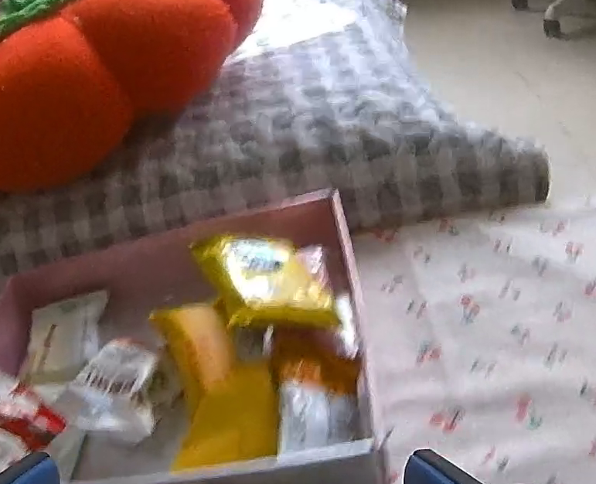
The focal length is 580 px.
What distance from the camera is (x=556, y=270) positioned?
1.106 feet

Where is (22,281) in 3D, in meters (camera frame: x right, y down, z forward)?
(-0.207, 0.026, 0.401)

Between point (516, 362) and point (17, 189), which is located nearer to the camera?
point (516, 362)

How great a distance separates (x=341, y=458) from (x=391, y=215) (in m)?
0.22

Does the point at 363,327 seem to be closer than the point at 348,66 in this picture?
Yes

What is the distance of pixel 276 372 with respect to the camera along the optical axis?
271 millimetres

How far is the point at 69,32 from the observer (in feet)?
1.31

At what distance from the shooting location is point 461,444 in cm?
26.1

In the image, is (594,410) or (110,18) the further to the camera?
(110,18)

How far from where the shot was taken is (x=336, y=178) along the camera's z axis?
40.7 cm

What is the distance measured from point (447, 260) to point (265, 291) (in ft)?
0.46

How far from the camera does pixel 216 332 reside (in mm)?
293

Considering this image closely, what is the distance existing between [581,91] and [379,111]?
1053 mm

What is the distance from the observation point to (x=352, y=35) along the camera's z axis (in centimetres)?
57.7

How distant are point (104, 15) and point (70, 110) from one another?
8.6 cm

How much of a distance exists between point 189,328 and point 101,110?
0.18m

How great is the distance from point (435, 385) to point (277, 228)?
15.2 centimetres

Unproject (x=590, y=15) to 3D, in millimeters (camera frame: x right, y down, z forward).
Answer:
(937, -743, 1573)

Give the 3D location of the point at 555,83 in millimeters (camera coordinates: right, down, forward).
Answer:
(632, -399, 1281)

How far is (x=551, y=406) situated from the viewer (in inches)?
10.40

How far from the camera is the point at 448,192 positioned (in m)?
0.40

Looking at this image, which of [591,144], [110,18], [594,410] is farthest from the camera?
[591,144]

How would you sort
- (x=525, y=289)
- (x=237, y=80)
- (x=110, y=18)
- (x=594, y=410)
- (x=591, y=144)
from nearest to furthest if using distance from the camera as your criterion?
(x=594, y=410), (x=525, y=289), (x=110, y=18), (x=237, y=80), (x=591, y=144)
